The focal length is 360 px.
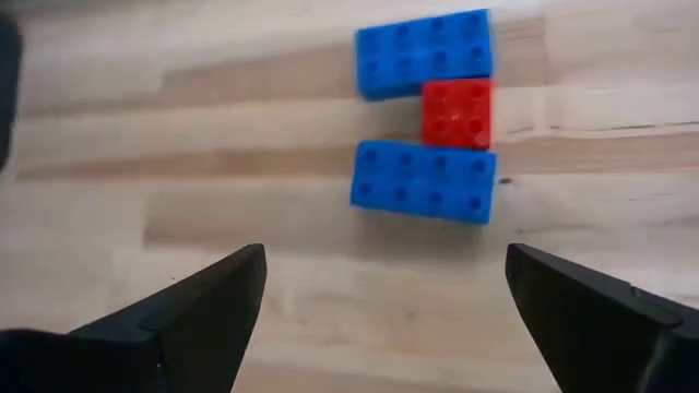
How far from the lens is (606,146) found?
17.1 centimetres

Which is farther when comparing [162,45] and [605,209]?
[162,45]

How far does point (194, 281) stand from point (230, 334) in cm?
1.6

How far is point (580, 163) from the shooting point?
173 millimetres

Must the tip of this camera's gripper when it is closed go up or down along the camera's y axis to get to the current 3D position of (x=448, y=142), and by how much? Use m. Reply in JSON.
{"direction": "up", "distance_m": 0.044}

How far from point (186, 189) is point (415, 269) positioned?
0.487 ft

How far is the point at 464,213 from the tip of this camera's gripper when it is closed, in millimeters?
65

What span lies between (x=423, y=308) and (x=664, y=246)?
4.51 inches

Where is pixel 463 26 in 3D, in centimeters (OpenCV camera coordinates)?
(5.2, -8.3, 17.3)

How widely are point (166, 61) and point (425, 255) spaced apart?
0.686 feet

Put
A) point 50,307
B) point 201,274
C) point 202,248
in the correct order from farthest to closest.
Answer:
1. point 50,307
2. point 202,248
3. point 201,274

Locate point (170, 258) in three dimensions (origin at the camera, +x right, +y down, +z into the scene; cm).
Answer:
(-11.5, 3.8, 21.8)

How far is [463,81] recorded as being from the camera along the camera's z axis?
16.8 centimetres

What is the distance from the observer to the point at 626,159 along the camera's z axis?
16.9 cm

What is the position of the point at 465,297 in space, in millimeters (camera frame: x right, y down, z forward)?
(55, 51, 178)

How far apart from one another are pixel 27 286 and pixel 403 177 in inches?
10.53

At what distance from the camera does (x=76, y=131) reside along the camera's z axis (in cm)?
24.6

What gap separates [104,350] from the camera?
0.156 ft

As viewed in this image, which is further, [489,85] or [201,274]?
[489,85]

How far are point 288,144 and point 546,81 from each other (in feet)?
0.470

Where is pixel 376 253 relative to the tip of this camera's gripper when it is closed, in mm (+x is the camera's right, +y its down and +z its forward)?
(0, 12, 81)

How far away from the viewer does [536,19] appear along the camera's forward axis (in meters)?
0.185

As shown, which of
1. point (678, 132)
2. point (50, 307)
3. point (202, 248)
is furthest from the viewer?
point (50, 307)

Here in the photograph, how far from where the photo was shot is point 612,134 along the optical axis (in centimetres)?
17.1

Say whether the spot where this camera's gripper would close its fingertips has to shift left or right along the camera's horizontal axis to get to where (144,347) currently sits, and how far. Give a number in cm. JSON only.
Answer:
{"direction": "left", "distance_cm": 4.4}

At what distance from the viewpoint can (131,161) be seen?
0.764 feet

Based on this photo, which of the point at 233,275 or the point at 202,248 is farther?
the point at 202,248
